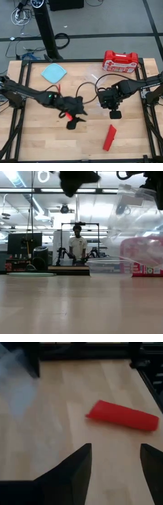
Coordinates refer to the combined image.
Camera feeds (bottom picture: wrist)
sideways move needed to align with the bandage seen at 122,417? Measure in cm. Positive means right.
3.2
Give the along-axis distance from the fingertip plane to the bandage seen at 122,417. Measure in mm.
223
